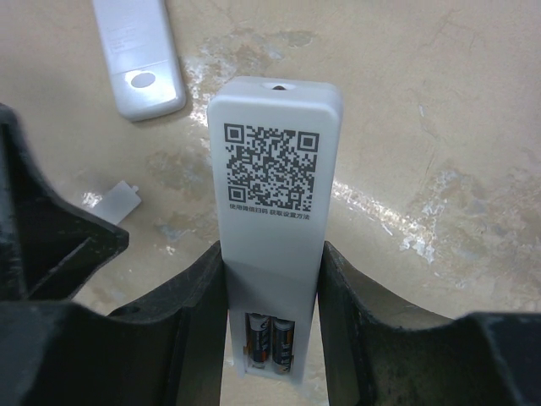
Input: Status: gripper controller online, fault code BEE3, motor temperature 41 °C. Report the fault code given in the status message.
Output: BEE3
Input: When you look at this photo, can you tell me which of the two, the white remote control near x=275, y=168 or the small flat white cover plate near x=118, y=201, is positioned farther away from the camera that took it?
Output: The small flat white cover plate.
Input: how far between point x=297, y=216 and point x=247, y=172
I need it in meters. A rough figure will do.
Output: 0.02 m.
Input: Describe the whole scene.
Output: Black gripper fingers hold a white device with a printed QR code and an open compartment containing two batteries. Another white device with an oval mark and a small white piece lie on a worn, beige surface. A dark, blurry shape is visible at the left edge.
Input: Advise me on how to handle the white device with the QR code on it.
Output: Grip its sides gently; keep the batteries in.
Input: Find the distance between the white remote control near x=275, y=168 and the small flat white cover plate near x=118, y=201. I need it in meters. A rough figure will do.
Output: 0.22 m.
